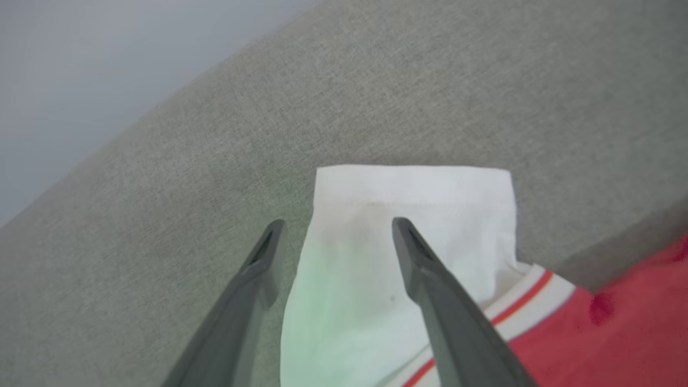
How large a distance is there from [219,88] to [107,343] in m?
0.20

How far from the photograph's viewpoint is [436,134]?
0.16 meters

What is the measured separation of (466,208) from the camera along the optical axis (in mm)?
146

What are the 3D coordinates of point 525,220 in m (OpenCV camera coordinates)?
(0.101, 0.020, 0.142)

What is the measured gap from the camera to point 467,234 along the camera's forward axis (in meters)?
0.14

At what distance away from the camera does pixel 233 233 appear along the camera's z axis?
0.17m

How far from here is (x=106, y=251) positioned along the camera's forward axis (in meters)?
0.19

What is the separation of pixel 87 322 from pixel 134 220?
0.09 meters

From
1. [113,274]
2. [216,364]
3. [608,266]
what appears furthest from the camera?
[113,274]

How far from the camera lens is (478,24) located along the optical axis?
167 millimetres

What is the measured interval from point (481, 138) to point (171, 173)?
0.21 m

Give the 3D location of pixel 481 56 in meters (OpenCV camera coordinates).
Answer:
(0.087, -0.080, 0.162)

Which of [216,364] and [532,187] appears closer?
[216,364]

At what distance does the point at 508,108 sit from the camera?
153 millimetres

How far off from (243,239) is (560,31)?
24.0 cm

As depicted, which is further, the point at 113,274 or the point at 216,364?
the point at 113,274

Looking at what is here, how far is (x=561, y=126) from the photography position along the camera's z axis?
0.482 feet

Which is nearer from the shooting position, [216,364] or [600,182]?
[216,364]

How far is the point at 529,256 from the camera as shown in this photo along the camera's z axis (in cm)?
13.9

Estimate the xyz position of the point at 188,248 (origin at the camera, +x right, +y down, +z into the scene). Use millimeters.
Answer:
(-103, 44, 176)

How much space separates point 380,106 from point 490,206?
0.287 ft

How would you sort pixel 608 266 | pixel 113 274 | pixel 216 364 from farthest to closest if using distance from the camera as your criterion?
pixel 113 274 > pixel 608 266 > pixel 216 364

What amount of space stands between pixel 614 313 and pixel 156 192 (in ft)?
0.94
